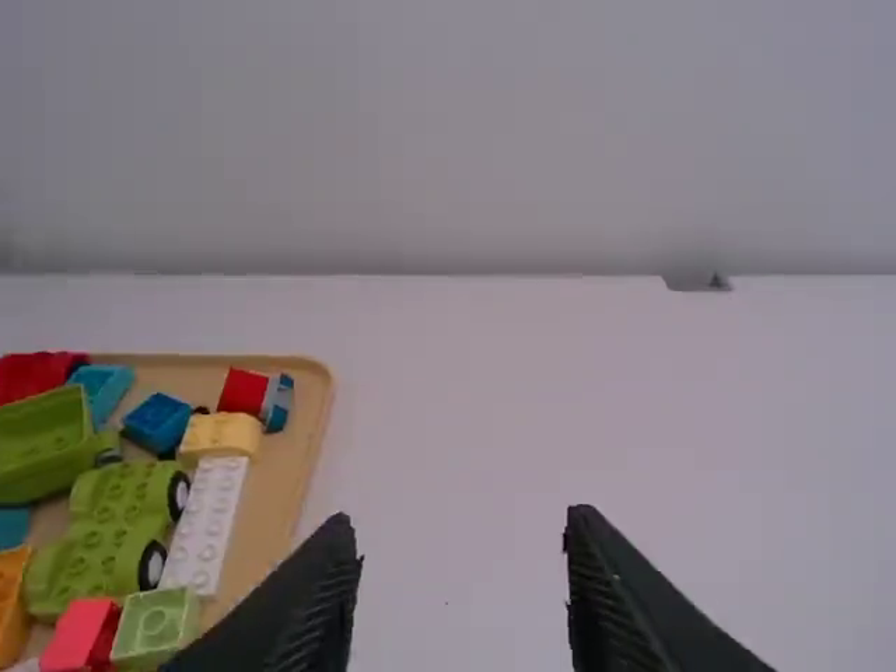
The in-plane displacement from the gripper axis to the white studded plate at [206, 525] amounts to 0.15 metres left and 0.17 metres down.
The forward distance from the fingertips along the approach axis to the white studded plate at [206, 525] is 0.17 metres.
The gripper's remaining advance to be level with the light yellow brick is 0.23 metres.
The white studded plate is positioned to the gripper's left.
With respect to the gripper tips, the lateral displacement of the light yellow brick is 0.16 metres left.
